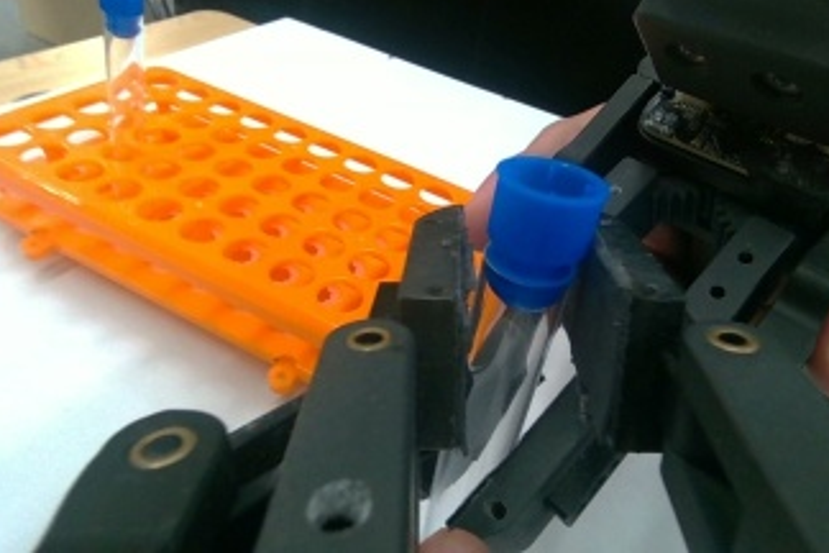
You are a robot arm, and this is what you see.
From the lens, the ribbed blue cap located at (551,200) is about 82 mm away.
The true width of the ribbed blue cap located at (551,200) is 16 mm.
